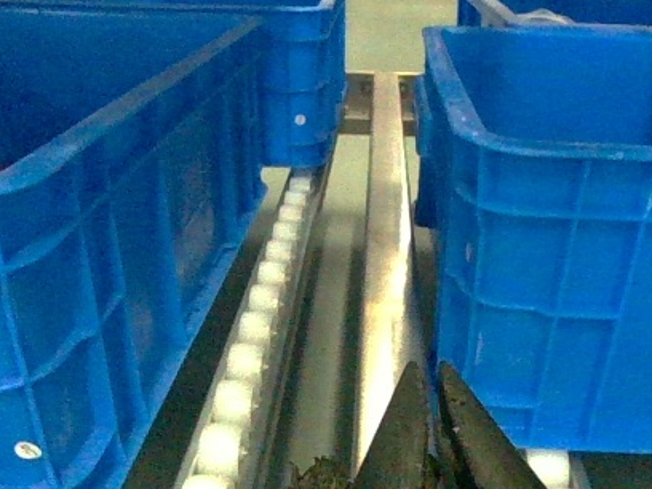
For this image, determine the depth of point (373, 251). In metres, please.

0.489m

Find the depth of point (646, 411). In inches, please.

11.9in

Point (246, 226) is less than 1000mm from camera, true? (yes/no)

Yes

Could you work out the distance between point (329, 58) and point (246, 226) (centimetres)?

23.4cm

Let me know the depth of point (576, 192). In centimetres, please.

25.2cm

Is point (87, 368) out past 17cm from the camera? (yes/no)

Yes

